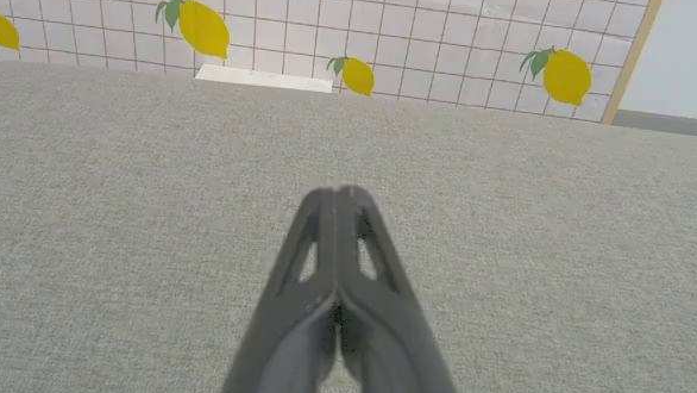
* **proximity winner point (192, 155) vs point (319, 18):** point (192, 155)
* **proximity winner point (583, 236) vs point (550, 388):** point (550, 388)
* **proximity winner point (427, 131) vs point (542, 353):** point (542, 353)
